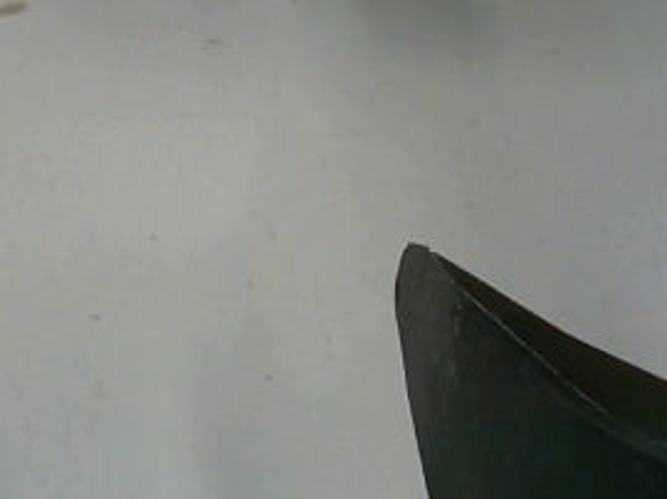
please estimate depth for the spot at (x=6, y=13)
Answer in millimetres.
The depth of the spot at (x=6, y=13) is 446mm.
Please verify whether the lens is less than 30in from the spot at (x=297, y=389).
Yep
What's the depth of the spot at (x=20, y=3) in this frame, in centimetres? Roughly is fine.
The z-distance from the camera to the spot at (x=20, y=3) is 45cm.
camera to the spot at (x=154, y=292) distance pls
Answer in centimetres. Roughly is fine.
From the viewpoint of this photo, the spot at (x=154, y=292) is 38cm away.
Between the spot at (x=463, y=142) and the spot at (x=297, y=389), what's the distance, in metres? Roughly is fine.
A string stretched from the spot at (x=463, y=142) to the spot at (x=297, y=389) would measure 0.13m.
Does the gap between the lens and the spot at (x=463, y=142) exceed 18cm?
Yep
